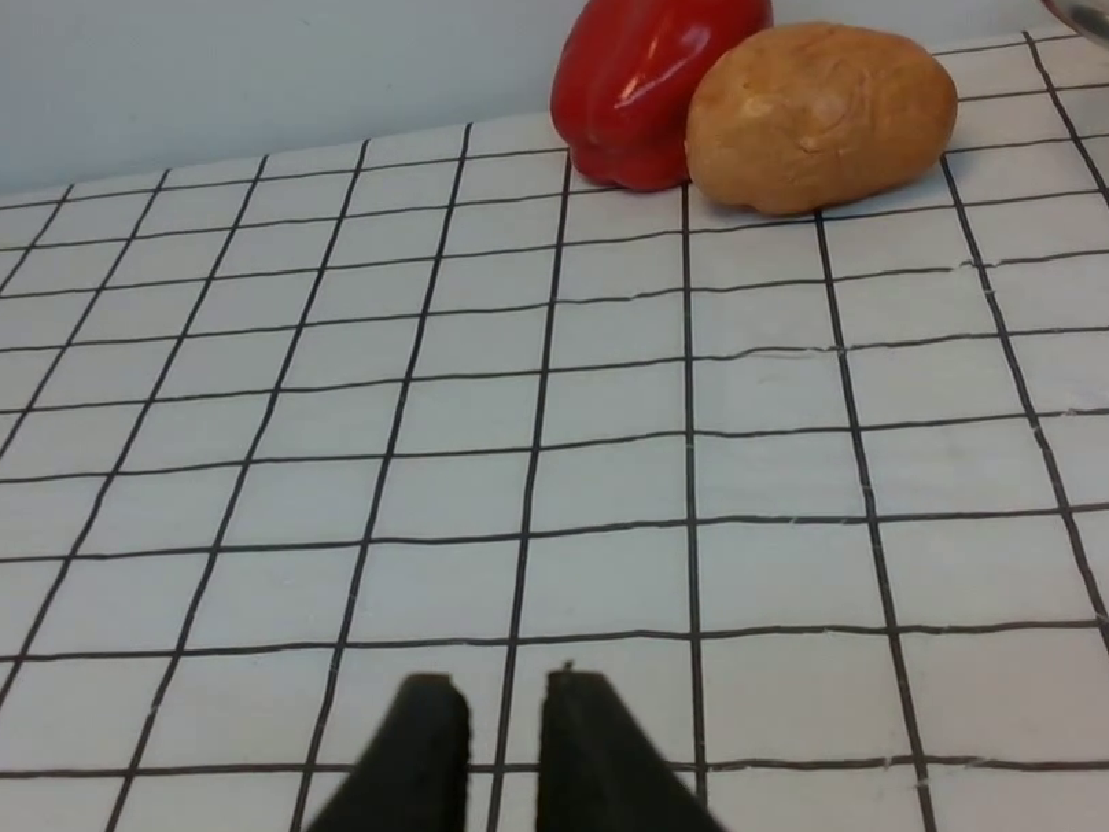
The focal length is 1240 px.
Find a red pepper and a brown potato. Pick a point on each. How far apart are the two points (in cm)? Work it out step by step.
Red pepper: pixel (681, 4), depth ≈ 44.4 cm
Brown potato: pixel (828, 100), depth ≈ 40.8 cm
Gap in the image plane ≈ 6.1 cm
Depth gap = 44.4 - 40.8 = 3.6 cm
Straight-line distance = √(gap in the image plane² + depth gap²) = √(6.1² + 3.6²) = 7.1 cm
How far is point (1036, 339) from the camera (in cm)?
37.2
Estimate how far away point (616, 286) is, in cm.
43.4
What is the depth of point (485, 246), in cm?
47.1
